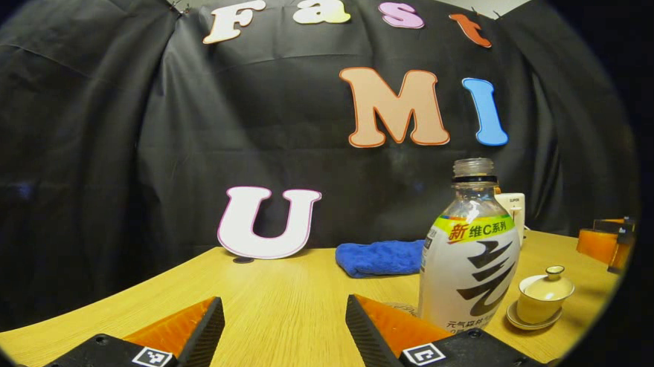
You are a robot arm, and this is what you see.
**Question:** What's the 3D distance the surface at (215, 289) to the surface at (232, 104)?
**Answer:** About 26.0 inches, straight-line.

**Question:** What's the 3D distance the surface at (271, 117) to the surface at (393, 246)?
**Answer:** About 22.6 inches, straight-line.

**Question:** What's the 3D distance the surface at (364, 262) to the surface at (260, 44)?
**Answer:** About 35.0 inches, straight-line.

